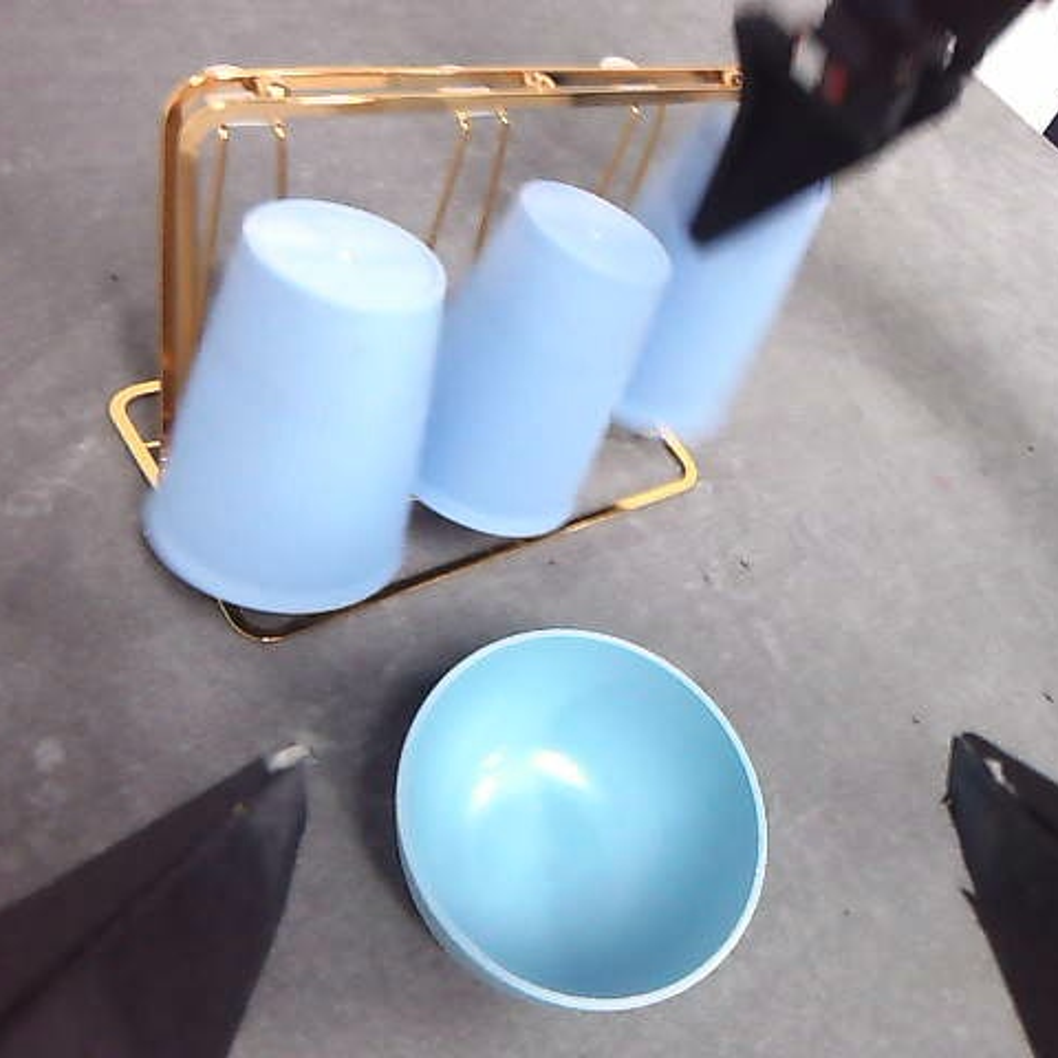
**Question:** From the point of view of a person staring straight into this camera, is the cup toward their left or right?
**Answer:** right

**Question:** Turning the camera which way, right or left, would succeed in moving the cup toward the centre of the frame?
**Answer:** left

